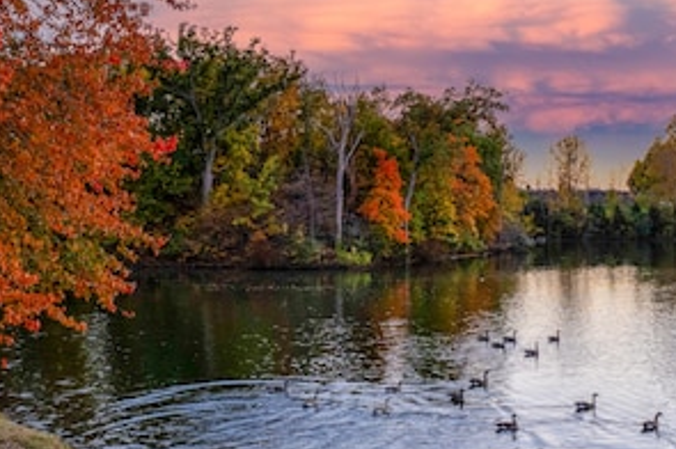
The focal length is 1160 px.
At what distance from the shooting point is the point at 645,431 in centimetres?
3892

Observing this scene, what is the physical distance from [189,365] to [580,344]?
848 inches

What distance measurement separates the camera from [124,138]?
2850cm

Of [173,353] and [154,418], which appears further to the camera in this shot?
[173,353]

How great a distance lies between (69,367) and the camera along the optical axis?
168 ft

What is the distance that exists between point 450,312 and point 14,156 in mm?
52171

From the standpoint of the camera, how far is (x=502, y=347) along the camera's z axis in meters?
59.3

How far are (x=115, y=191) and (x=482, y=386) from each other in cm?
2164

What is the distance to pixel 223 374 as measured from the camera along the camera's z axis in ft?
166

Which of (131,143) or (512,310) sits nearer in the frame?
(131,143)

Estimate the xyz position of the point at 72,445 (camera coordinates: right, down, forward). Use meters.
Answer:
(-8.27, 6.89, 36.20)

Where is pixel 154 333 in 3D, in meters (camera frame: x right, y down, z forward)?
(-10.24, 6.08, 64.96)

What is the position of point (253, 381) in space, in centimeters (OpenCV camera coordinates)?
(-356, 658, 4875)

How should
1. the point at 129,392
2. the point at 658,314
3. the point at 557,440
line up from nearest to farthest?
1. the point at 557,440
2. the point at 129,392
3. the point at 658,314

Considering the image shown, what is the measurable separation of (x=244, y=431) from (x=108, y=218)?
469 inches

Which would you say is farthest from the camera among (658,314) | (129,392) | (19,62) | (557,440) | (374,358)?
(658,314)

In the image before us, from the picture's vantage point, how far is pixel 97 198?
29316 millimetres

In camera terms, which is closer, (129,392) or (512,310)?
(129,392)

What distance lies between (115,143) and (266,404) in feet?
58.2

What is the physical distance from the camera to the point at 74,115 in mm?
28087

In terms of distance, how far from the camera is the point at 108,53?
28619 mm

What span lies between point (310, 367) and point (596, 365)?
13501 millimetres

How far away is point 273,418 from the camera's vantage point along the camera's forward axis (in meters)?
41.1
